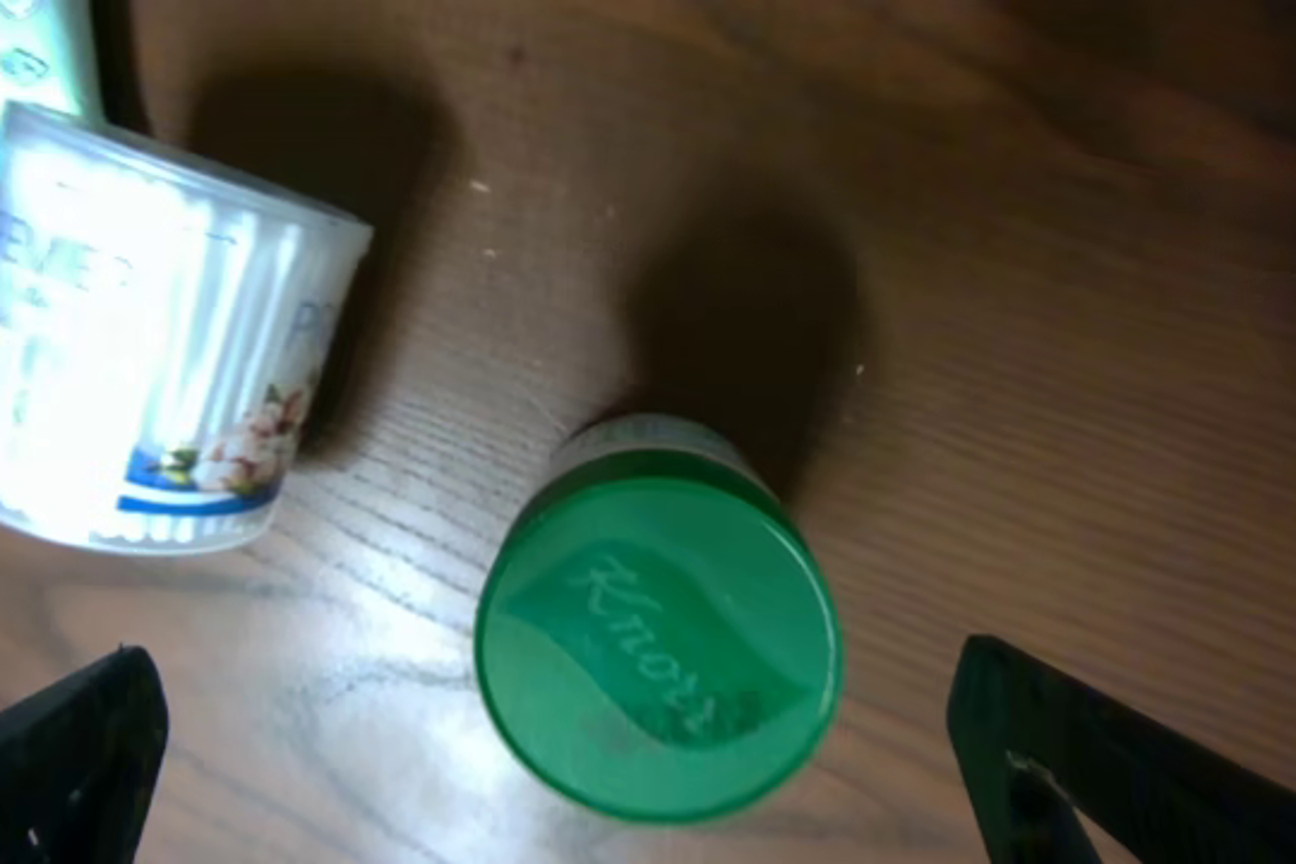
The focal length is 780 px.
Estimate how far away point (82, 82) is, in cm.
20.5
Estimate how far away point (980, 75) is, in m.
0.193
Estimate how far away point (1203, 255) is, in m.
0.193
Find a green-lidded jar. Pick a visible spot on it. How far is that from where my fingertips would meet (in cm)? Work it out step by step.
Where the fingertips would meet: at (540, 715), depth ≈ 9.5 cm
Green-lidded jar: at (658, 639), depth ≈ 13.5 cm
Ahead = object depth − fingertip depth = 13.5 − 9.5 = 4.0 cm
Right of the fingertips ≈ 2.0 cm
Down from the fingertips ≈ 0.2 cm
Distance = √(ahead² + right² + down²) = √(4.0² + 2.0² + 0.2²) = 4.5 cm
